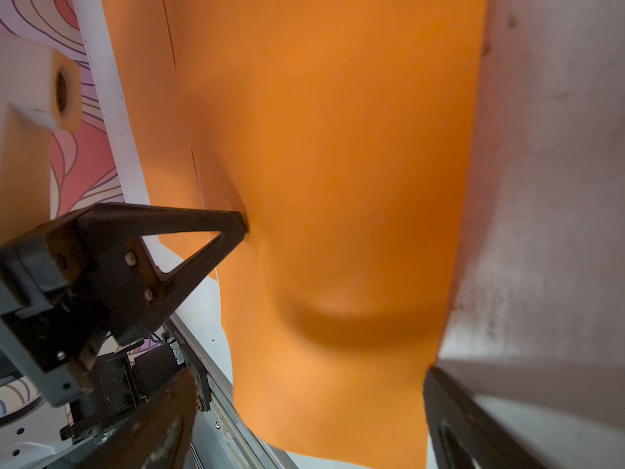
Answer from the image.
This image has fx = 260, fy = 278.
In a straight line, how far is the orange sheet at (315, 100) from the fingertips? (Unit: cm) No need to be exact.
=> 10 cm away.
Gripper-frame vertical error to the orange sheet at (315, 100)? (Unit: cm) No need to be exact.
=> Move 9 cm up.
